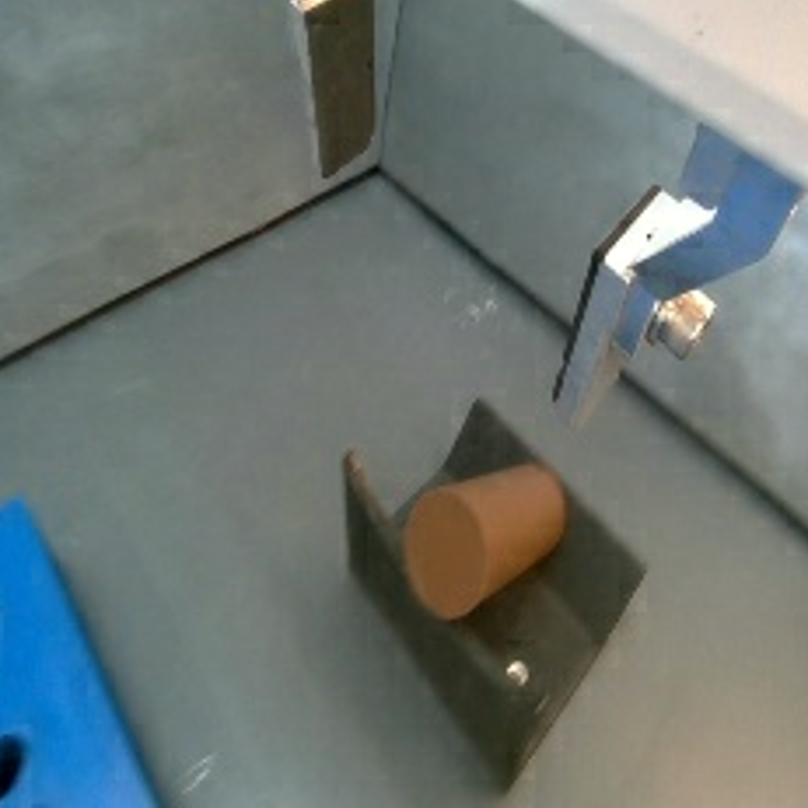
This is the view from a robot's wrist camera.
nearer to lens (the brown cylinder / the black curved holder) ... The brown cylinder.
